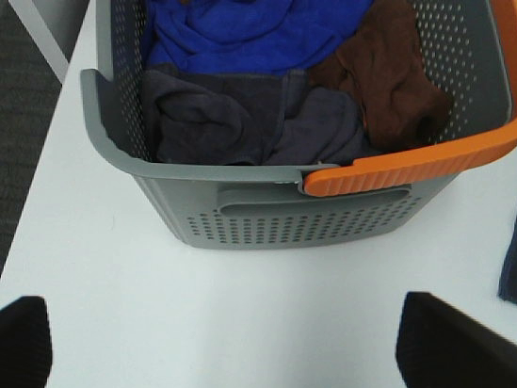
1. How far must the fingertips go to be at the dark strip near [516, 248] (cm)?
38.9
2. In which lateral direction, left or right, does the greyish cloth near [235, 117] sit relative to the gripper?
right
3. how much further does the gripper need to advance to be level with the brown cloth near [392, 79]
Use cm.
30.7
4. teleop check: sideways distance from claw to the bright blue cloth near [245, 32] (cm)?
right: 2.7
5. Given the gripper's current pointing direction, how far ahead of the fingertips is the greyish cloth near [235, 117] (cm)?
30.0
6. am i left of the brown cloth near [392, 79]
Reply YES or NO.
YES
